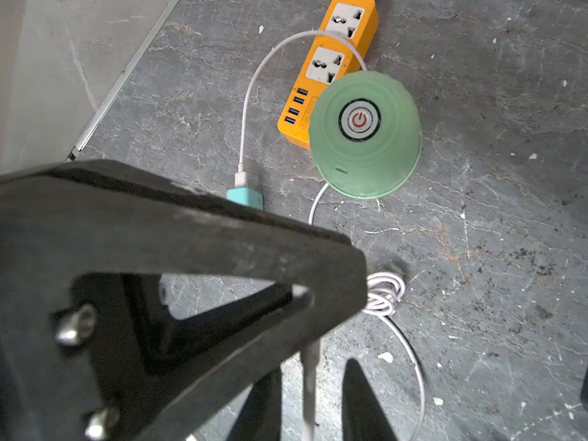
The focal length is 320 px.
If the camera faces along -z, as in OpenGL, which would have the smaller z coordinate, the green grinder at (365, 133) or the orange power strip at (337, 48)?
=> the orange power strip
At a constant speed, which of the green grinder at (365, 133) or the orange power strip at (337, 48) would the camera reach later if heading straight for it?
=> the orange power strip
